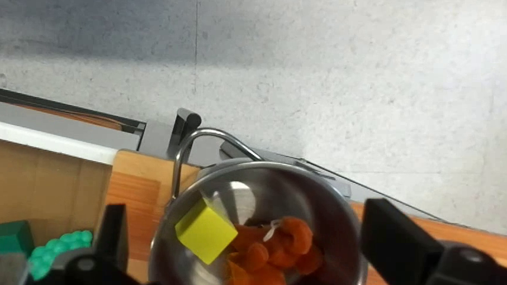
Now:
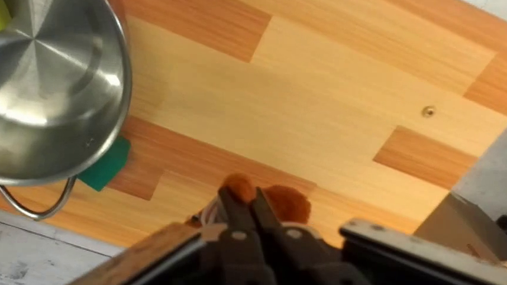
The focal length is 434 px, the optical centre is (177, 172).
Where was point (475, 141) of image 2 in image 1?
out of view
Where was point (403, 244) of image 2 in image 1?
moved
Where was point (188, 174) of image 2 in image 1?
out of view
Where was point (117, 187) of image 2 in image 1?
out of view
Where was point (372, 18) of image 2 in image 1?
hidden
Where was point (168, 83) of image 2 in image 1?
out of view
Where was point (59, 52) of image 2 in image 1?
out of view
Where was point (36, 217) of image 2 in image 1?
out of view
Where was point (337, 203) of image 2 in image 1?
out of view
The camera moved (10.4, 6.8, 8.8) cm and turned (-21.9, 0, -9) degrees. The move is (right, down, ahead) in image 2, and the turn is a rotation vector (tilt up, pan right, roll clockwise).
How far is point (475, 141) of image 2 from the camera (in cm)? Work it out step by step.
Same point in image 1: out of view, so can't triangulate
Depth by eye ≈ 29.3 cm
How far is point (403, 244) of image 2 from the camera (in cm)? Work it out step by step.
Same point in image 1: it moved, so can't triangulate
Depth by eye ≈ 11.7 cm
